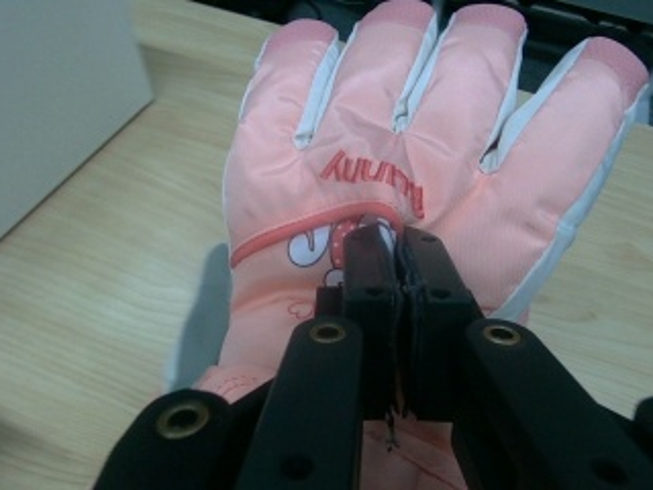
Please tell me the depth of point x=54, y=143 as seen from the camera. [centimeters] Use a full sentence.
Point x=54, y=143 sits 32.9 cm from the camera.

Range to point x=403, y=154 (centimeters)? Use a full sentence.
Point x=403, y=154 appears at a camera distance of 14.4 cm.

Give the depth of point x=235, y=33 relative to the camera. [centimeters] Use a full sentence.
Relative to the camera, point x=235, y=33 sits at a depth of 49.4 cm.

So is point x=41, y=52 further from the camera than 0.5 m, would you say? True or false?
false

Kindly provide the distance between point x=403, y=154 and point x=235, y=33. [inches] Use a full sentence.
The real-world distance between point x=403, y=154 and point x=235, y=33 is approximately 16.7 in.

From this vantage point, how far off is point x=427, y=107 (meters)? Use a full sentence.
Point x=427, y=107 lies at roughly 0.149 m from the camera.

